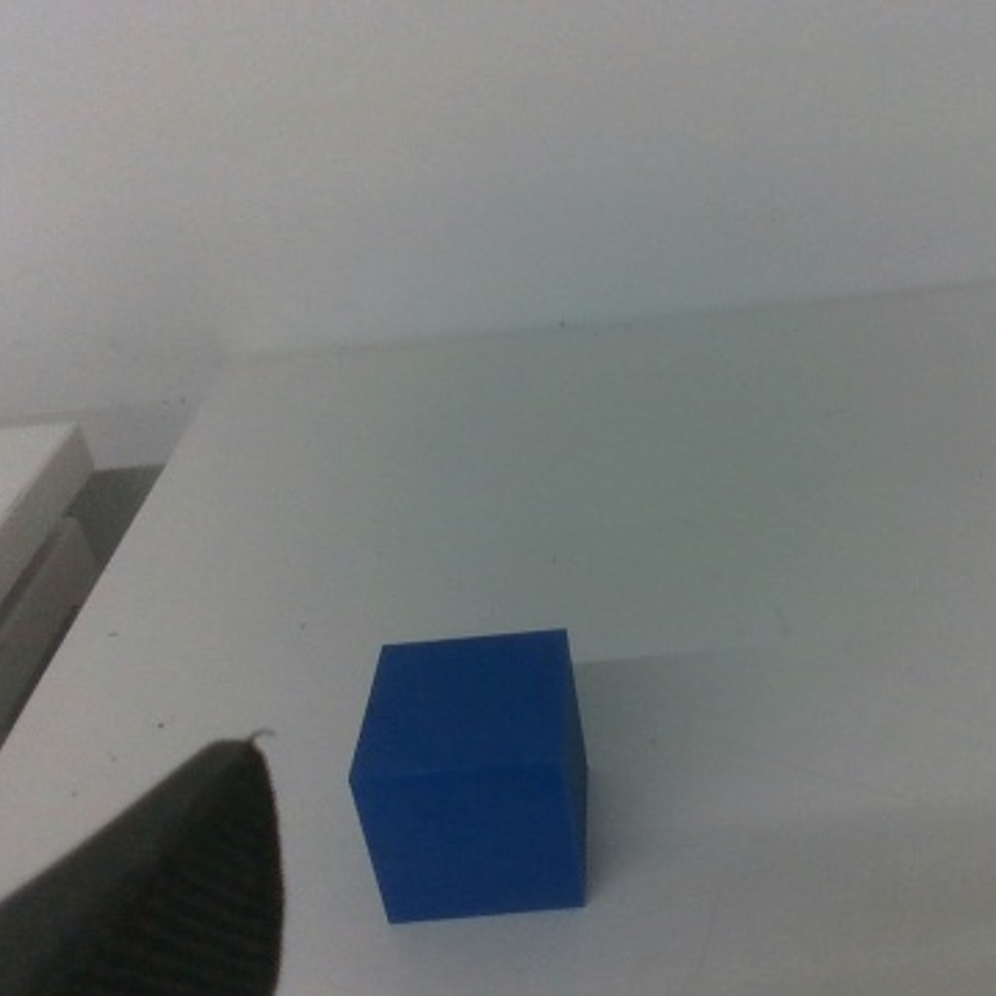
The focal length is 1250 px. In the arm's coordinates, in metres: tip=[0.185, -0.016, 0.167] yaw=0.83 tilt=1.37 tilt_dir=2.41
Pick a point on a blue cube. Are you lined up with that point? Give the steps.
Blue cube: at (471, 770)
Where the gripper would land if it went straight down: below the picture
Offset right in the picture ≈ -0.043 m
Offset up in the picture ≈ 0.125 m
Picture right, in the arm's axes = (cos(yaw), sin(yaw)) = (cos(0.83), sin(0.83)) = (0.675, 0.738)
Picture up, in the arm's axes = (-sin(yaw), cos(yaw)) = (-0.738, 0.675)
Move = offset right * picture right + offset up * picture up = -0.043 * (0.675, 0.738) + 0.125 * (-0.738, 0.675) = (-0.121, 0.053) m
New position = tip + move = (0.185, -0.016) + (-0.121, 0.053) = (0.064, 0.037) m
Length of the move = sqrt((-0.121)^2 + 0.053^2) = 0.132 m
Lined up (within 0.02 m)? 0.132 >= 0.02, so no
